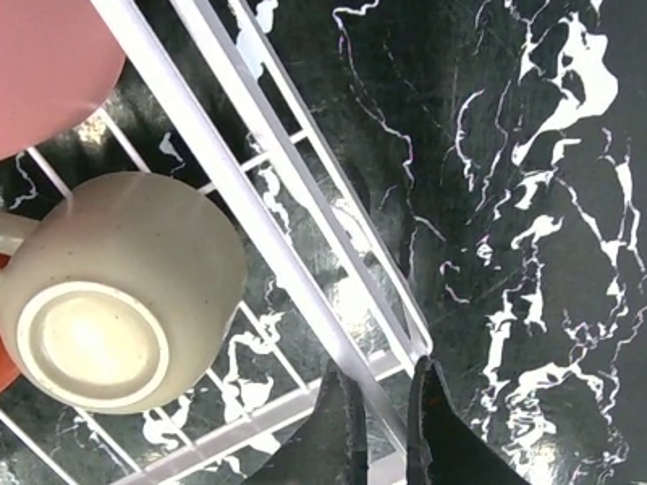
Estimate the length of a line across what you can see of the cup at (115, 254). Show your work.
Physical size: about 6.7 cm
Endpoints: (19, 366), (178, 183)
Apparent size = sqrt((178 - 19)^2 + (366 - 183)^2) = 242 px
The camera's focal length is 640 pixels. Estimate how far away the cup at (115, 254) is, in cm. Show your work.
Distance from the camera = focal length * physical size / apparent size = 640 * 6.7 / 242 = 17.7 cm
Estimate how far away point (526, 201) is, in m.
0.27
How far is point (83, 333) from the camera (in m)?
0.17
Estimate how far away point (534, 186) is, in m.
0.26
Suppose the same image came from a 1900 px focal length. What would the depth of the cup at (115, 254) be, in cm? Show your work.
Distance from the camera = focal length * physical size / apparent size = 1900 * 6.7 / 242 = 52.6 cm
